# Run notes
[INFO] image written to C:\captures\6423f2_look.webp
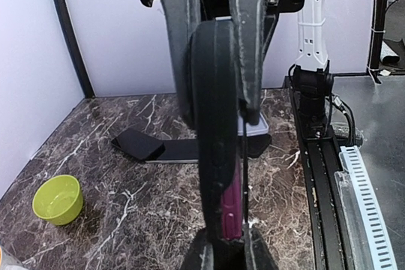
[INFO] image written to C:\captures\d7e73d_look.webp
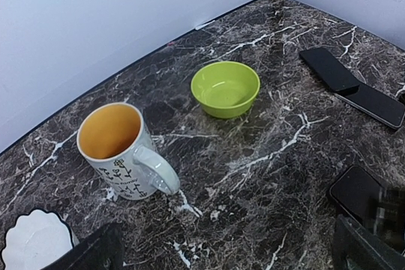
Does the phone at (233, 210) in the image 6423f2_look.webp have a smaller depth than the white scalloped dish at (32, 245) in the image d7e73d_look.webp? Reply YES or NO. YES
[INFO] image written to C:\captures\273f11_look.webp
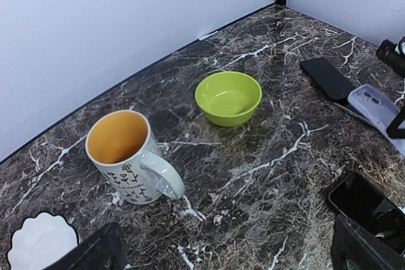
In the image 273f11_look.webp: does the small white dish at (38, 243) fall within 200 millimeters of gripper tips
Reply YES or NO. NO
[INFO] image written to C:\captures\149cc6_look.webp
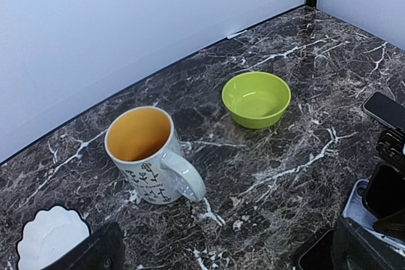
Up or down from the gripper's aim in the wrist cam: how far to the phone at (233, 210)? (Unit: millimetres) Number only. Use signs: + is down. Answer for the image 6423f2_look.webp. -28
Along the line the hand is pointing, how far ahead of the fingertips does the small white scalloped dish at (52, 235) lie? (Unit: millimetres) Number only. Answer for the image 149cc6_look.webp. 124
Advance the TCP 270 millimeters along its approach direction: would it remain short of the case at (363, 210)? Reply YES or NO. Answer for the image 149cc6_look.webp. NO
